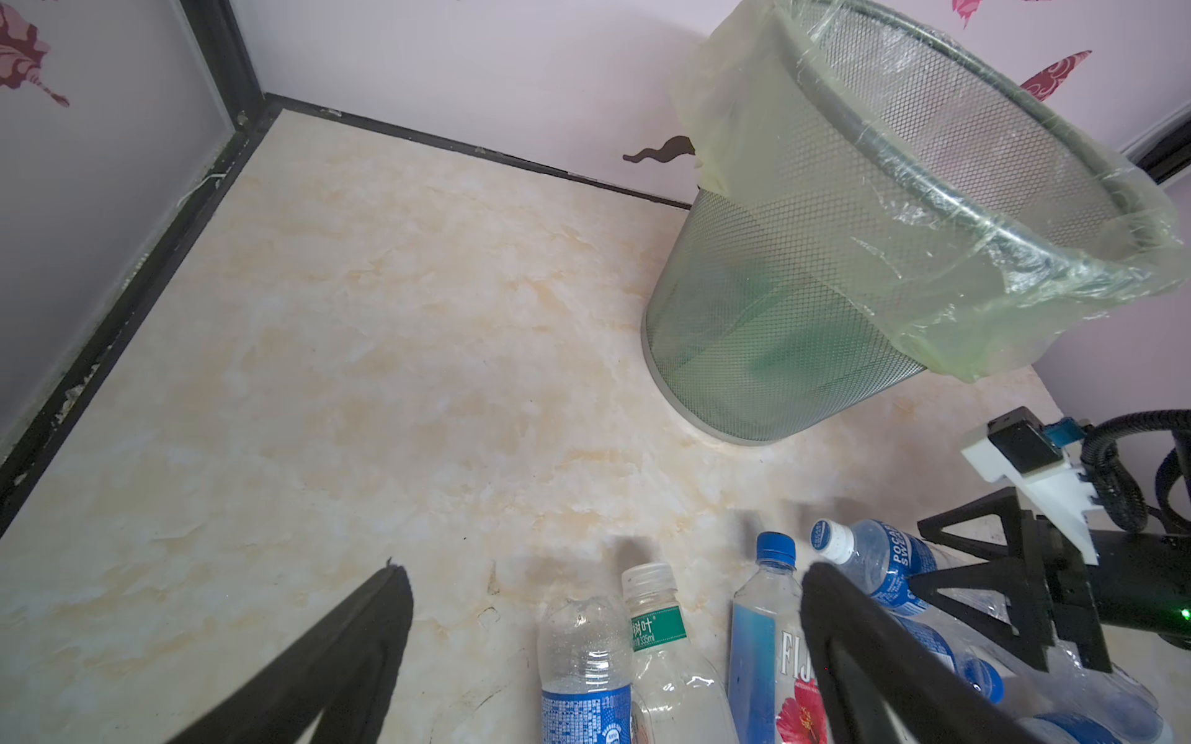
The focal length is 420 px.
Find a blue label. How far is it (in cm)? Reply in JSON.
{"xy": [580, 719], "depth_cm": 24.0}
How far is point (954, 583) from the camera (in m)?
0.309
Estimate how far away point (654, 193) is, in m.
0.626
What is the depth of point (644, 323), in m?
0.456
